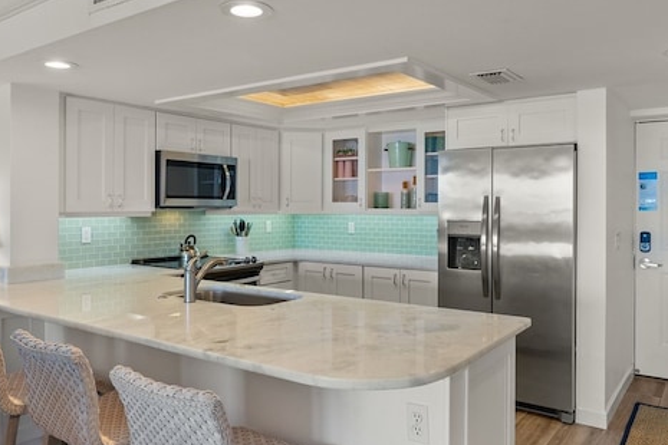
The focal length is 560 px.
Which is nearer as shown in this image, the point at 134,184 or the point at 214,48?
the point at 214,48

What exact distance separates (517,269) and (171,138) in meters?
2.77

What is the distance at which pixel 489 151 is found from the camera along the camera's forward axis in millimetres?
3867

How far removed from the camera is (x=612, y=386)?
3803 mm

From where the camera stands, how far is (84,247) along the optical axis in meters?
4.14

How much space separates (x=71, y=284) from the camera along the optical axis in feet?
11.0

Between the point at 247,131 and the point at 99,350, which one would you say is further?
the point at 247,131

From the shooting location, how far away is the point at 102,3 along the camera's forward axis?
2.20 meters

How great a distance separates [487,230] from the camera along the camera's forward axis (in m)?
3.86

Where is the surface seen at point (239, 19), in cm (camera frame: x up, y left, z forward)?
(80, 37, 216)

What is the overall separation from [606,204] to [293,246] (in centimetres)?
335

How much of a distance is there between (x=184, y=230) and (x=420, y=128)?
2.25 meters

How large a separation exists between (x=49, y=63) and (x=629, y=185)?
13.5ft

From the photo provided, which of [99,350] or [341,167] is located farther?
[341,167]

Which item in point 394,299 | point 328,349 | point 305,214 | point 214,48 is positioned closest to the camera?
point 328,349

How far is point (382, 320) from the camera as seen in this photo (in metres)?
2.28

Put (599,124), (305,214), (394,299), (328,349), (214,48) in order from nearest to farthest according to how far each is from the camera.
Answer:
(328,349), (214,48), (599,124), (394,299), (305,214)

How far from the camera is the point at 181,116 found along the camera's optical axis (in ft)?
14.6

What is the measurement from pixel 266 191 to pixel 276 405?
3.29 metres

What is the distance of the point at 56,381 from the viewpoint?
1.87 meters

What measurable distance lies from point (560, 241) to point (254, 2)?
2579 mm

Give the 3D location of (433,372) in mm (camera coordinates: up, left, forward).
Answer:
(-422, -279, 1585)

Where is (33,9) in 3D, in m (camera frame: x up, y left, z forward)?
(0.99, 1.40, 2.56)
